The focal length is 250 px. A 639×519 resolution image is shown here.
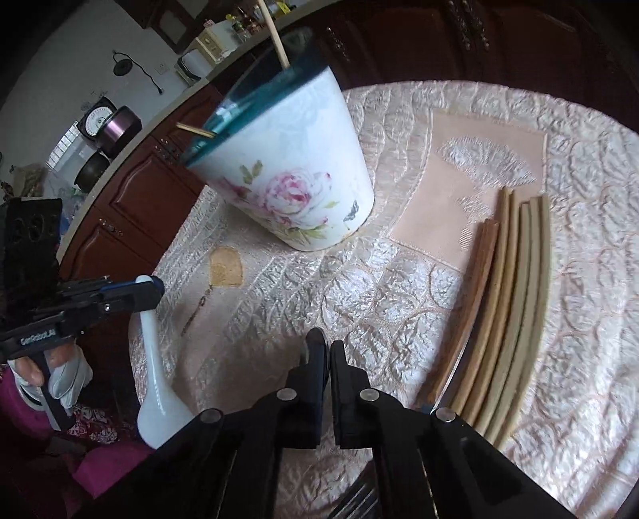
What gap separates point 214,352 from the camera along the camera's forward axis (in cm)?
18.4

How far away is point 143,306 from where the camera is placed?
0.426ft

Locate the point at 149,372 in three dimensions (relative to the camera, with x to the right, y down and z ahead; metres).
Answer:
(-0.128, 0.067, 0.137)

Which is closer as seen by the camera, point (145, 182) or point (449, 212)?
point (449, 212)

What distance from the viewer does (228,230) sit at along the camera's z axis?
269mm

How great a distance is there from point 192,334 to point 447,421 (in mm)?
224

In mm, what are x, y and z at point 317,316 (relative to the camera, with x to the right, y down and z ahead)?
(-4, 22, 157)

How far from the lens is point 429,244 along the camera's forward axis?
0.143m

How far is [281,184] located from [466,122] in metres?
0.155

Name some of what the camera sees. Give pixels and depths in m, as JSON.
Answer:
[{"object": "cloth", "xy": [279, 293], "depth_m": 0.184}]

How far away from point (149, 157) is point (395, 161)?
1193mm

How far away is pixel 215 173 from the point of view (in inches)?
4.64

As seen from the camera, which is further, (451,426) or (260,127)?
(260,127)

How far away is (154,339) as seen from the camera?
14.2cm

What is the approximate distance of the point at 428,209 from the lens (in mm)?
155

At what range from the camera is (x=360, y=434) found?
0.217 feet

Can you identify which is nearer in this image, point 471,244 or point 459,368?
point 459,368
